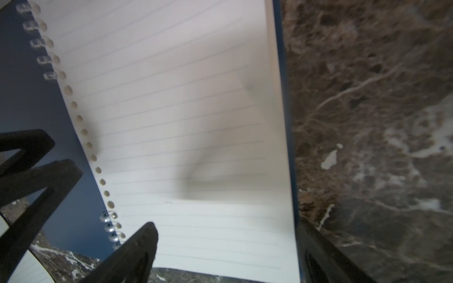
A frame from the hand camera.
How far to the side of the end effector does the page seen at (172, 97) lie?
Answer:
Maybe 3.3 cm left.
To have my jaws aim straight at the page seen at (172, 97), which way in my camera view: up or down?
Answer:
It's up.
How far forward along the tool axis does the page seen at (172, 97) sit relative to the gripper's fingertips?
Answer:
3.3 cm more.
